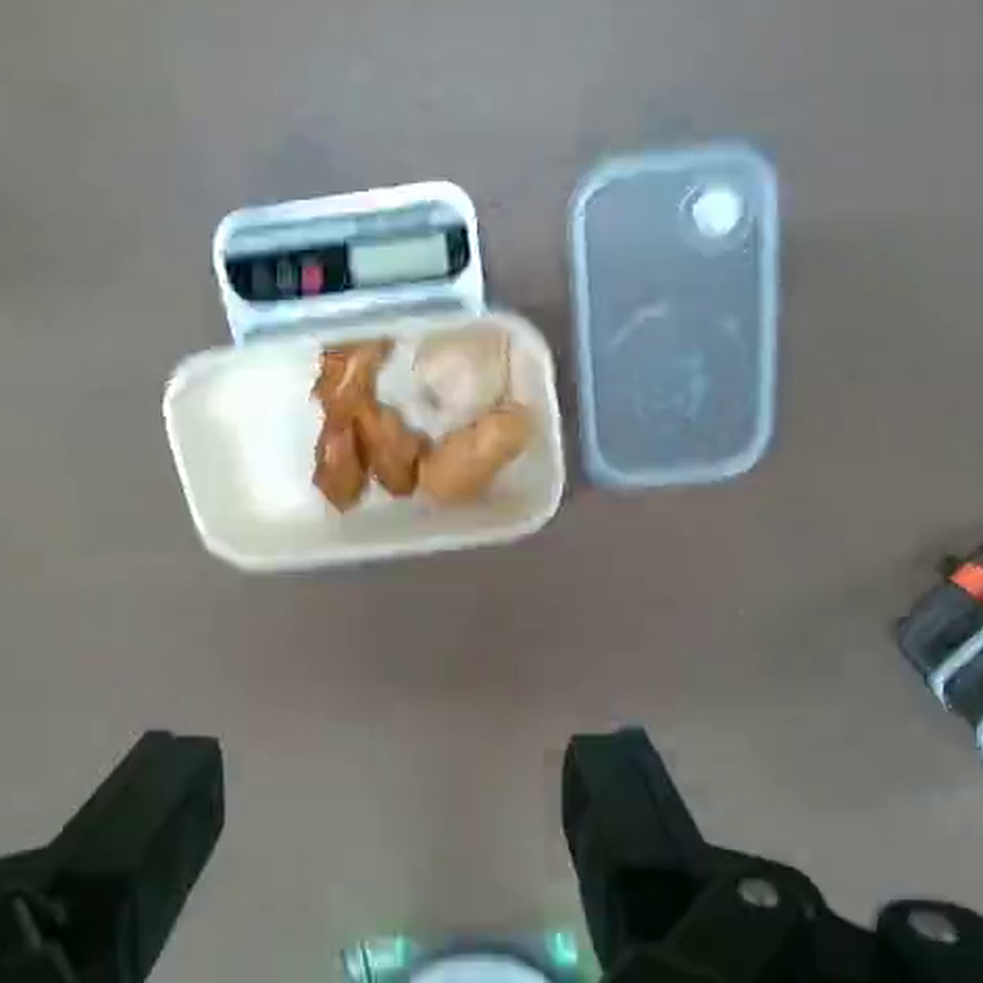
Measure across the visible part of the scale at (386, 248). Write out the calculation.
Physical span ≈ 14.9 cm
Opposite edges: (217, 278), (477, 244)
Apparent span = √((477 - 217)² + (278 - 244)²) = 262 px
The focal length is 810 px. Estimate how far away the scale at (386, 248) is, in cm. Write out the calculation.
Distance from the camera = focal length × physical span / apparent span = 810 × 14.9 / 262 = 46.1 cm
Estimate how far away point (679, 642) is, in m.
0.550
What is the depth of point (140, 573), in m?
0.553
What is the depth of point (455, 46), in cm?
42.2
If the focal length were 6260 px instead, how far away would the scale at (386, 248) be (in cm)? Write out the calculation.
Distance from the camera = focal length × physical span / apparent span = 6260 × 14.9 / 262 = 356.0 cm
